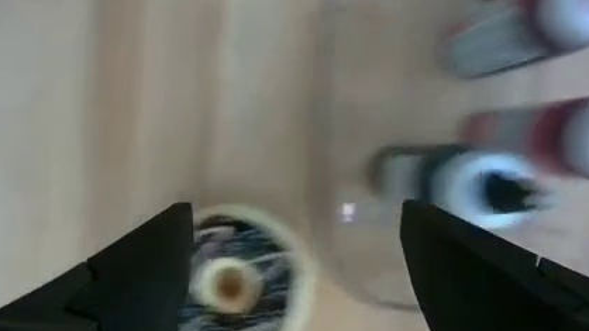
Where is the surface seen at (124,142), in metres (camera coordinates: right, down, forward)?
(-0.094, -0.012, 0.245)

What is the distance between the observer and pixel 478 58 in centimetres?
23.6

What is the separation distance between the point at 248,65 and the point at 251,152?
4.9 cm

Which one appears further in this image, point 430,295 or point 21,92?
point 21,92

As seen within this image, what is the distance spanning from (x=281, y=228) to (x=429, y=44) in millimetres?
135

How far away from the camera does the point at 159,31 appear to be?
0.245 m

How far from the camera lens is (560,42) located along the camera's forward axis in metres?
0.185

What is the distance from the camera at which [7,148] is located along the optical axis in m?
0.237

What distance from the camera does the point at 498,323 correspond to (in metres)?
0.073

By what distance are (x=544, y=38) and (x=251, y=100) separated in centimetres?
14.2

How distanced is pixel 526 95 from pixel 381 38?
0.092 m

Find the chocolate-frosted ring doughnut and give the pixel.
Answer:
(228, 285)

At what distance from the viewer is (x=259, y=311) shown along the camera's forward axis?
0.228 m

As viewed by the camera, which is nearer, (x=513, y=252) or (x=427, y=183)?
(x=513, y=252)

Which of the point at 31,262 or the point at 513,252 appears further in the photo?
the point at 31,262

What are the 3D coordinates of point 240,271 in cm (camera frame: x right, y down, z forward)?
(-2.7, 5.3, 22.9)

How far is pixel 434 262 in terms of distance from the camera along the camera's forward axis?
0.091 meters

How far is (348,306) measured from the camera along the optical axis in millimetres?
263
